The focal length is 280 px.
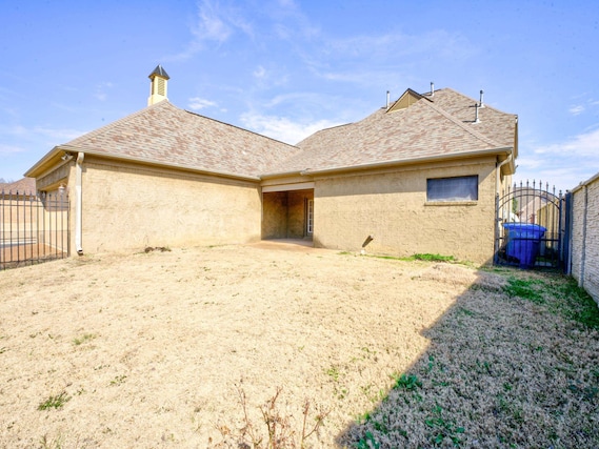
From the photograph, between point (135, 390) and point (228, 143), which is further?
point (228, 143)

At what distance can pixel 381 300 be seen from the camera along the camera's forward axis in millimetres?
5069

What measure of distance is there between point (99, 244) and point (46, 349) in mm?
7479

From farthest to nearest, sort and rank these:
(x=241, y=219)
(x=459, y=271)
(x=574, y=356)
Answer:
(x=241, y=219), (x=459, y=271), (x=574, y=356)

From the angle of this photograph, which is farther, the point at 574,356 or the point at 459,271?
the point at 459,271

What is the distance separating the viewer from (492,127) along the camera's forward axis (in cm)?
1100

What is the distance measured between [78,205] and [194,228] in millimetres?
4102

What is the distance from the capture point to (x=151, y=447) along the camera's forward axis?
1981mm

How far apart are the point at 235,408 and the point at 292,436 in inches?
23.3

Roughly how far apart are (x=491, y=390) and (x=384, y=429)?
3.85 ft

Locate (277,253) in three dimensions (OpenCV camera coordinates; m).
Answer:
(-0.85, 1.14, 10.77)

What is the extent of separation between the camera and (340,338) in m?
3.63

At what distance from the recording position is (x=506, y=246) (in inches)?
343

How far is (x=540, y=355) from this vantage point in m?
3.12

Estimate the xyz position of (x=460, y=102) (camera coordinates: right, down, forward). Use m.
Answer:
(8.10, -6.13, 13.83)

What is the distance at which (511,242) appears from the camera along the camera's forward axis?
28.1ft

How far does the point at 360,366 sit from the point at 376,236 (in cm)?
806

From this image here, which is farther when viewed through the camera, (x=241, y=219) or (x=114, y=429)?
(x=241, y=219)

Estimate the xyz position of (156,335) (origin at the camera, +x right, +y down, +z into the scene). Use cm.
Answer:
(-192, 150, 375)

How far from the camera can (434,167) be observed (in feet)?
30.6

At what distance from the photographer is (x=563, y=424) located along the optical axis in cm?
210

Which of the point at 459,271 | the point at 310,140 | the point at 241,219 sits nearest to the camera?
the point at 459,271

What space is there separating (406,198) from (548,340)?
6870 millimetres
